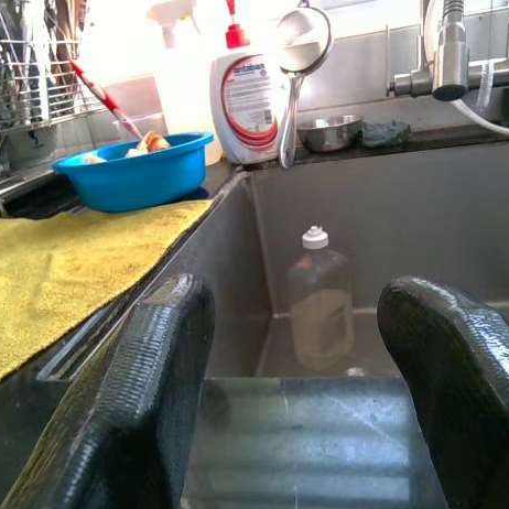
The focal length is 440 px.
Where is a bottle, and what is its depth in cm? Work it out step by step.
Location: (318, 299)
Edge pixels: (313, 226), (325, 369)
Size in the image = √((325 - 313)² + (369 - 226)²) = 144 px
Physical size ≈ 16.7 cm
Depth = focal length · physical size / size in the image = 440 · 16.7 / 144 = 51.0 cm
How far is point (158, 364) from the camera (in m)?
0.064
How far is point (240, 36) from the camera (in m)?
0.512
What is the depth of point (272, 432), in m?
0.147
